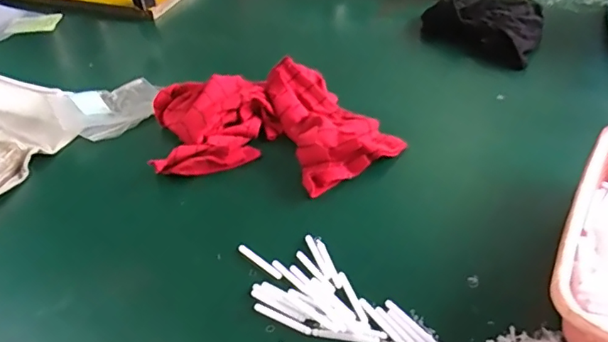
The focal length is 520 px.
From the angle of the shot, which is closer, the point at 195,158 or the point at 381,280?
the point at 381,280

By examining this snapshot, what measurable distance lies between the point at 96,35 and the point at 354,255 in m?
0.705

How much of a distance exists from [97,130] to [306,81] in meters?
0.292

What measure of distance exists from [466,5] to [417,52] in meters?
0.123

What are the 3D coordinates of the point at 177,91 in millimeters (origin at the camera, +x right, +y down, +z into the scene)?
(-174, -110, 718)

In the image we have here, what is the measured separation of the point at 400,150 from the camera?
65.1cm

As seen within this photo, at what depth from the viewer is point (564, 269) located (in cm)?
41.7

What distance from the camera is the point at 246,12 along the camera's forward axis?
1360mm

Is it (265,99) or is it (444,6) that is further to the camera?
(444,6)

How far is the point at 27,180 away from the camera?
643 millimetres

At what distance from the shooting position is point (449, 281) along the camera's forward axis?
0.502 meters

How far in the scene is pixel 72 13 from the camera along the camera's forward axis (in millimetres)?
1002

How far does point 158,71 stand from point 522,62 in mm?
605

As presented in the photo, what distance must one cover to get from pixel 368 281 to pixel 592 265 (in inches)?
7.65

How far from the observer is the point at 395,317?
1.539ft

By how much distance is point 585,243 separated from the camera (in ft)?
1.561

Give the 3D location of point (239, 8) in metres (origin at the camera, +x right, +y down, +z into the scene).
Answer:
(-0.167, -0.423, 1.355)

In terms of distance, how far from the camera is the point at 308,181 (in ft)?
1.950

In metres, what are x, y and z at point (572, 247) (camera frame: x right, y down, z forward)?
(0.228, 0.065, 0.443)

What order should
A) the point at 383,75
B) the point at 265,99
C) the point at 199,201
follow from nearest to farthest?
the point at 199,201 → the point at 265,99 → the point at 383,75

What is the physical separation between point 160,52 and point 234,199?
470 millimetres

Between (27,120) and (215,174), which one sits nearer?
(215,174)

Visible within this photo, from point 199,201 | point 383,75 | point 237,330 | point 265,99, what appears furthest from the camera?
point 383,75
